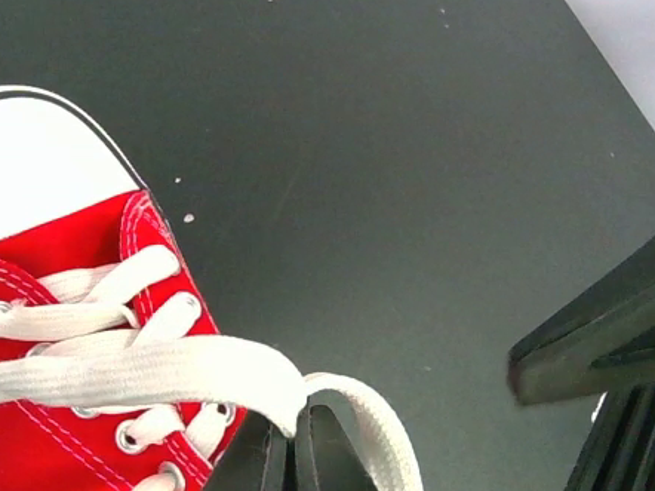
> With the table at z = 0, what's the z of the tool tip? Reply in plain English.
The fingertips are 11.9 cm off the table.
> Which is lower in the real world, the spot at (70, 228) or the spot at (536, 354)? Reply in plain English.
The one that's lower is the spot at (70, 228).
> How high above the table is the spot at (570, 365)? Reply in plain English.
Relative to the table, the height of the spot at (570, 365) is 14.4 cm.
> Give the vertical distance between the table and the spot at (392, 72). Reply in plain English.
Measured up from the table, the spot at (392, 72) is at 0.0 cm.
